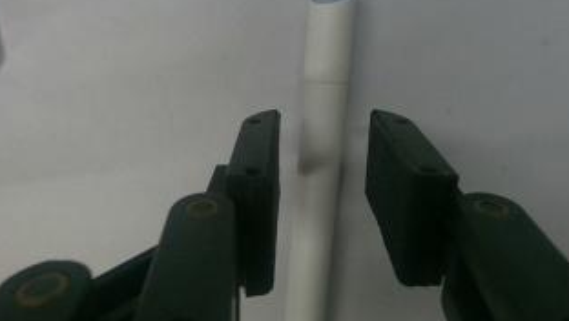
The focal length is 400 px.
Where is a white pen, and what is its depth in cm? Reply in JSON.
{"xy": [325, 119], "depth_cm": 10.9}
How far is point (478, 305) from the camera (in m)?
0.06
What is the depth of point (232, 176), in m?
0.07
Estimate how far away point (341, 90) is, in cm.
10.8
